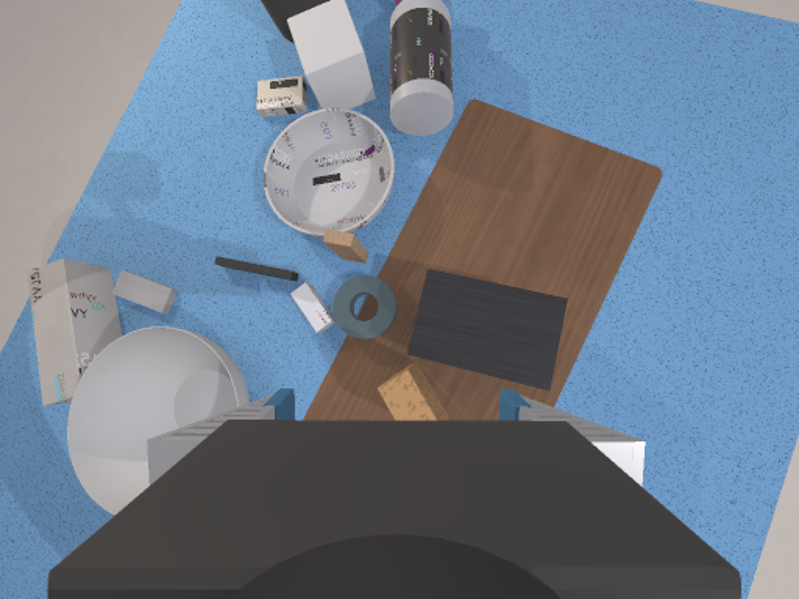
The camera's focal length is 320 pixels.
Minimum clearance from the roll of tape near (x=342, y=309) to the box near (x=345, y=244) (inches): 0.7
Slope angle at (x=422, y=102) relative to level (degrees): 90
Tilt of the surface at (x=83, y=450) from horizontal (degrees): 80
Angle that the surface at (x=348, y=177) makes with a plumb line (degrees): 90
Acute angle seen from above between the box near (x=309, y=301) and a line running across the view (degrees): 54
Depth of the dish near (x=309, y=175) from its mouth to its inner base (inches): 1.4
